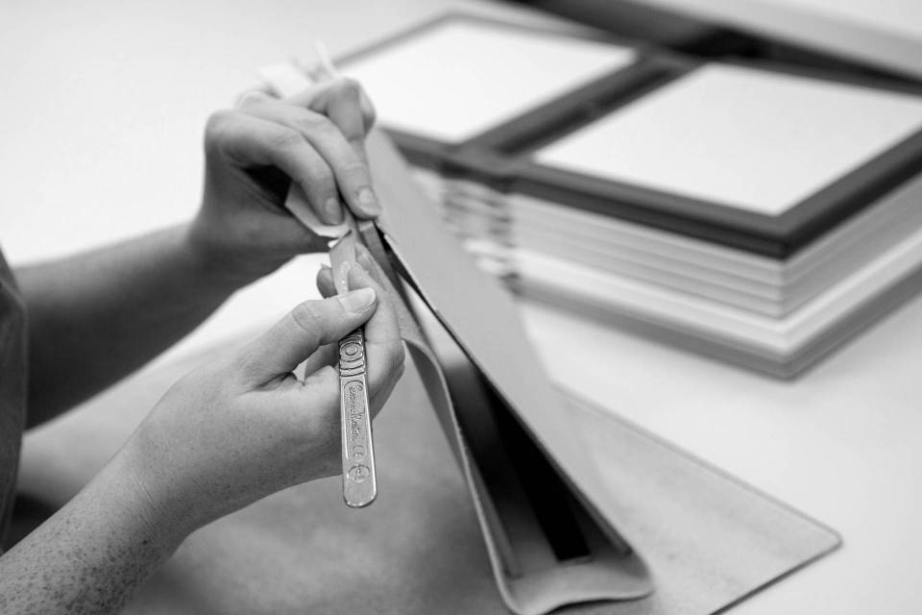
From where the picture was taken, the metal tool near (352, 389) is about 32.5 inches away.
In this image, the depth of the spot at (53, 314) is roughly 46.0 inches.
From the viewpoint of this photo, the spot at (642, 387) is 45.1 inches away.
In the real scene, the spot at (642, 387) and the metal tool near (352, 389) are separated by 14.2 inches, point to point.
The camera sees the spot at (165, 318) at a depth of 46.6 inches.
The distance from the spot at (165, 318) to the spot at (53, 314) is 2.8 inches.
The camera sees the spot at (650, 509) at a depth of 39.6 inches.
